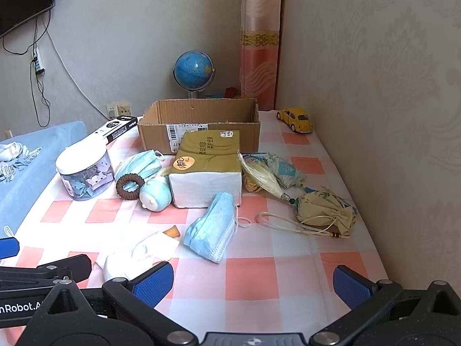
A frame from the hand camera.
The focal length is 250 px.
1. check: width of the folded blue face mask at (211, 230) < 0.078 metres? Yes or no?
yes
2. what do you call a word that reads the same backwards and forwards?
a palindrome
3. How far away from the viewer does the folded blue face mask at (211, 230) sit?
I'd say 0.278 metres.
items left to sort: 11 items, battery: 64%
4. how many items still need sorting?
there are 11 items left to sort.
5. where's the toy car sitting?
the yellow car is on the table, next to the wall at the back right.
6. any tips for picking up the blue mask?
pinch it gently, and don't snag the loops
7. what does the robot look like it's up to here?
it looks like it's getting ready to tidy or sort the clutter on the table.
